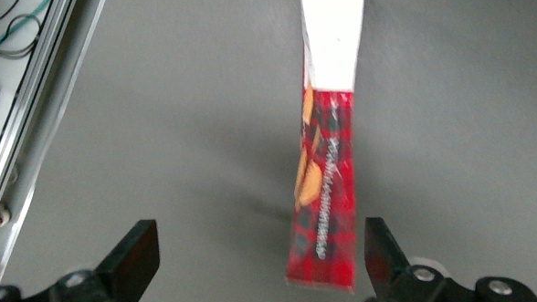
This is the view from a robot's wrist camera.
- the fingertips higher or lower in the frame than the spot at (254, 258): Higher.
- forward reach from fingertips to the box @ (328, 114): 4.7 centimetres.
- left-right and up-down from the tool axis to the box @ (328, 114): 3.7 centimetres right, then 4.2 centimetres up.
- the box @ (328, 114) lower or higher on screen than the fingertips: Higher.
